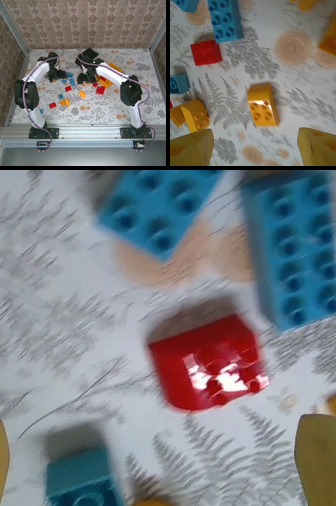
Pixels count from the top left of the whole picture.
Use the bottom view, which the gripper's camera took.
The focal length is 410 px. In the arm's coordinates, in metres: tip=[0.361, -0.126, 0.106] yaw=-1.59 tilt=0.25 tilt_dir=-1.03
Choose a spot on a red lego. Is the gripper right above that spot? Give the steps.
Red lego: at (209, 361)
Going straight down, the gripper lands at: (105, 300)
Offset right in the image ≈ 0.041 m
Offset up in the image ≈ -0.024 m
Image right, in the arm's axes = (cos(yaw), sin(yaw)) = (cos(-1.59), sin(-1.59)) = (-0.019, -1.000)
Image up, in the arm's axes = (-sin(yaw), cos(yaw)) = (1.000, -0.019)
Move = offset right · image right + offset up · image up = 0.041 · (-0.019, -1.000) + (-0.024) · (1.000, -0.019) = (-0.025, -0.041) m
Target = tip + move = (0.361, -0.126) + (-0.025, -0.041) = (0.336, -0.167) m
Distance to move = √((-0.025)² + (-0.041)²) = 0.048 m
Lined up (within 0.02 m)? 0.048 ≥ 0.02, so no
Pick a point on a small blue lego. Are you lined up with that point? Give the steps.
Small blue lego: at (83, 491)
Going straight down, the gripper lands at: (105, 300)
Offset right in the image ≈ -0.016 m
Offset up in the image ≈ -0.087 m
Image right, in the arm's axes = (cos(yaw), sin(yaw)) = (cos(-1.59), sin(-1.59)) = (-0.019, -1.000)
Image up, in the arm's axes = (-sin(yaw), cos(yaw)) = (1.000, -0.019)
Move = offset right · image right + offset up · image up = -0.016 · (-0.019, -1.000) + (-0.087) · (1.000, -0.019) = (-0.087, 0.018) m
Target = tip + move = (0.361, -0.126) + (-0.087, 0.018) = (0.274, -0.108) m
Distance to move = √((-0.087)² + 0.018²) = 0.089 m
Lined up (within 0.02 m)? 0.089 ≥ 0.02, so no
